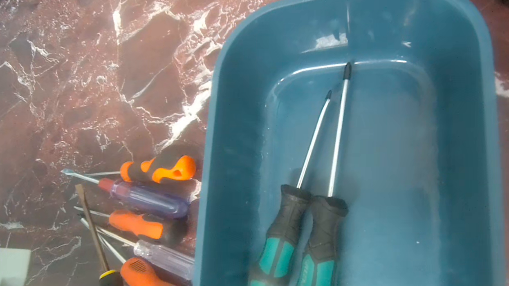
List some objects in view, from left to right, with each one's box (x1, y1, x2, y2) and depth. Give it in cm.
purple screwdriver: [62, 169, 189, 219], 25.9 cm
clear handle screwdriver: [81, 217, 195, 282], 24.1 cm
orange screwdriver: [91, 210, 188, 247], 24.0 cm
orange screwdriver: [119, 154, 197, 183], 25.2 cm

